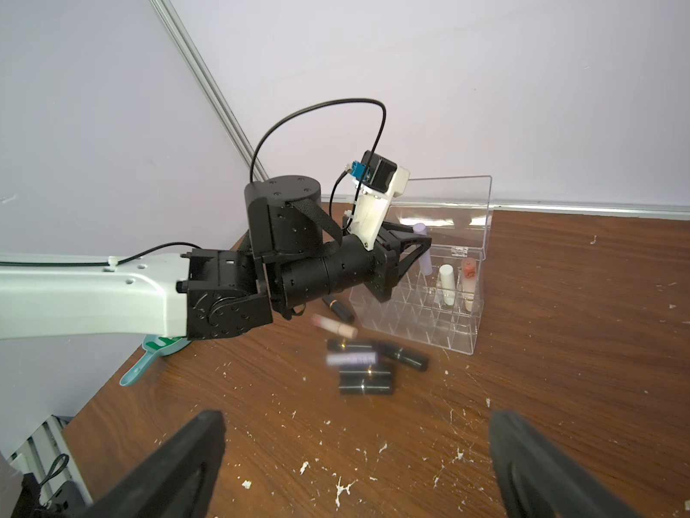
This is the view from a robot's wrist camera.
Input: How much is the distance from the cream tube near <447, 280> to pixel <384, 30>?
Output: 391 mm
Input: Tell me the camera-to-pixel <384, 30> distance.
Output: 476 mm
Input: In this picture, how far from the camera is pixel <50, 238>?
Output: 568 mm
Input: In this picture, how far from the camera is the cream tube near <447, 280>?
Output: 414 mm
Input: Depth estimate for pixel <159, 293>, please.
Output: 245 mm
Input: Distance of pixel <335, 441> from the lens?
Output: 389 mm
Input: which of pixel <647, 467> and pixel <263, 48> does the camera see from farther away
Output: pixel <263, 48>
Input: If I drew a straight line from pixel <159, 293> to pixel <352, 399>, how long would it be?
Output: 294 mm
